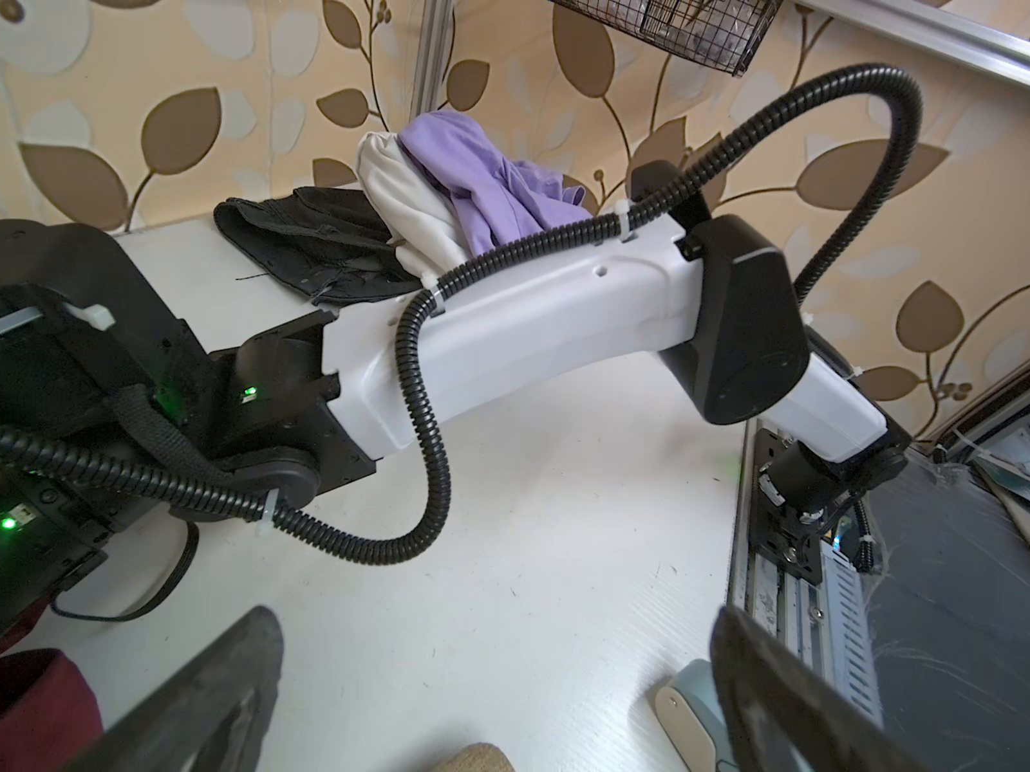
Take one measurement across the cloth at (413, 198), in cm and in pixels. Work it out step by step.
Physical size ≈ 6.1 cm
Opposite edges: (380, 215), (434, 189)
Size in the image = √((434 - 380)² + (215 - 189)²) = 60 px
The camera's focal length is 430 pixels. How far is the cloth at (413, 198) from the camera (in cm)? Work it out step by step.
Distance = focal length × physical size / size in the image = 430 × 6.1 / 60 = 43.7 cm
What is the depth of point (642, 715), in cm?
29.4
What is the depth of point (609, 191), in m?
0.735
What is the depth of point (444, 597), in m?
0.309
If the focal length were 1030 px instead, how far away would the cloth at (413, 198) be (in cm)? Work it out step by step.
Distance = focal length × physical size / size in the image = 1030 × 6.1 / 60 = 104.7 cm
